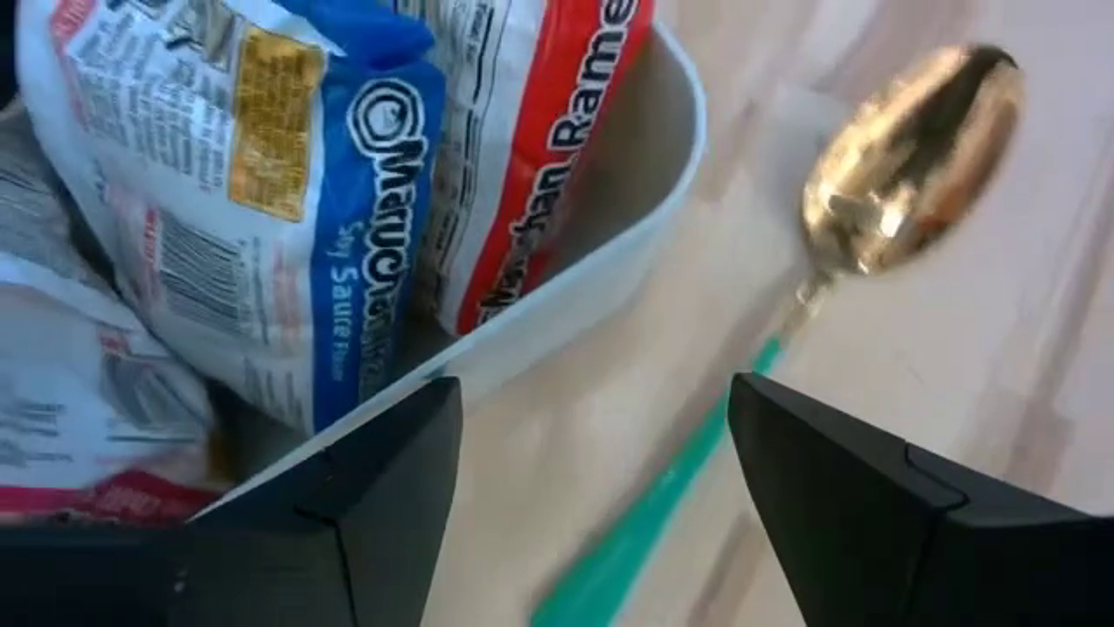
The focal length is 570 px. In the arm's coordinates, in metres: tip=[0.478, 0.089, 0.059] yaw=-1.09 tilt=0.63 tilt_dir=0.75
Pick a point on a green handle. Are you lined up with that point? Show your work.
Green handle: at (582, 603)
Going straight down, the gripper lands at: (629, 422)
Error right in the image: about -0.015 m
Error up in the image: about -0.050 m
Image right, in the arm's axes = (cos(yaw), sin(yaw)) = (cos(-1.09), sin(-1.09)) = (0.462, -0.887)
Image up, in the arm's axes = (-sin(yaw), cos(yaw)) = (0.887, 0.462)
Move = error right * image right + error up * image up = -0.015 * (0.462, -0.887) + (-0.050) * (0.887, 0.462) = (-0.051, -0.010) m
Target = tip + move = (0.478, 0.089) + (-0.051, -0.010) = (0.427, 0.079) m
Length of the move = sqrt((-0.051)^2 + (-0.010)^2) = 0.052 m
Lined up (within 0.02 m)? 0.052 >= 0.02, so no
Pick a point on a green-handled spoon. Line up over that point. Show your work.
Green-handled spoon: at (907, 164)
Going straight down, the gripper lands at: (629, 422)
Error right in the image: about 0.076 m
Error up in the image: about 0.065 m
Image right, in the arm's axes = (cos(yaw), sin(yaw)) = (cos(-1.09), sin(-1.09)) = (0.462, -0.887)
Image up, in the arm's axes = (-sin(yaw), cos(yaw)) = (0.887, 0.462)
Move = error right * image right + error up * image up = 0.076 * (0.462, -0.887) + 0.065 * (0.887, 0.462) = (0.093, -0.037) m
Target = tip + move = (0.478, 0.089) + (0.093, -0.037) = (0.571, 0.052) m
Length of the move = sqrt(0.093^2 + (-0.037)^2) = 0.100 m
Lined up to begin with (within 0.02 m)? 0.100 >= 0.02, so no
